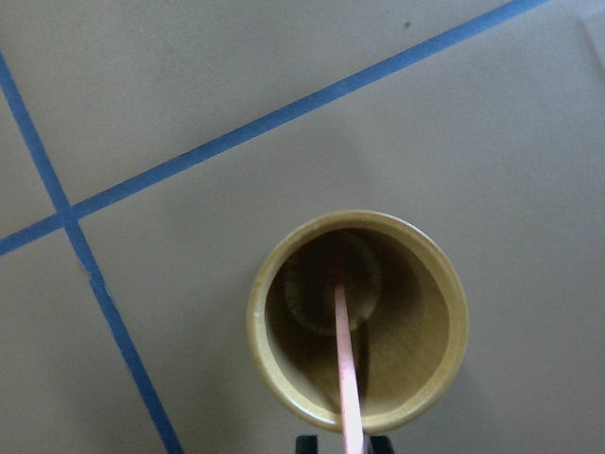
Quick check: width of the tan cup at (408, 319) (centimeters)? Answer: Approximately 8.2 centimeters.
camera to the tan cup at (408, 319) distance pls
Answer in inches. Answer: I'd estimate 8.6 inches.
